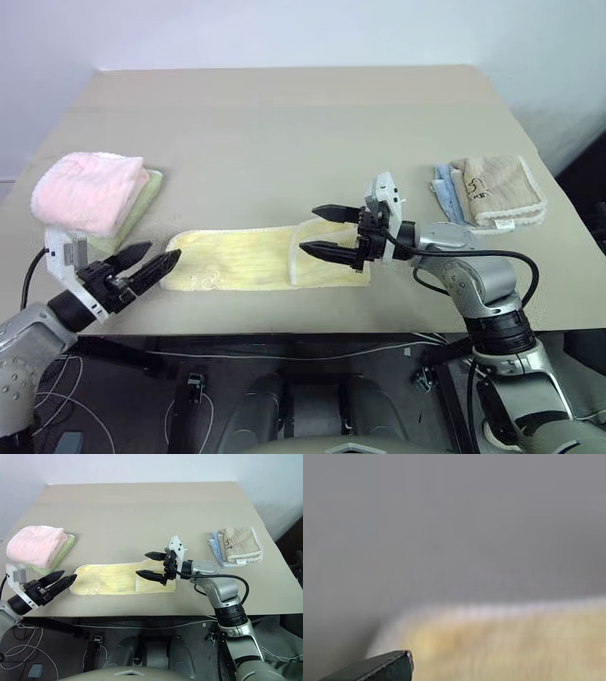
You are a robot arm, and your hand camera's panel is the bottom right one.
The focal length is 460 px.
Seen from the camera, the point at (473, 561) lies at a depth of 0.25 m.
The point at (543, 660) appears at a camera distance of 0.20 m.
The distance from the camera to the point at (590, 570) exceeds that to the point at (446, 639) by 0.09 m.
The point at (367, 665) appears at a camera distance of 0.09 m.
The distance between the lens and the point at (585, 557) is 0.29 m.
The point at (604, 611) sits 0.24 m from the camera.
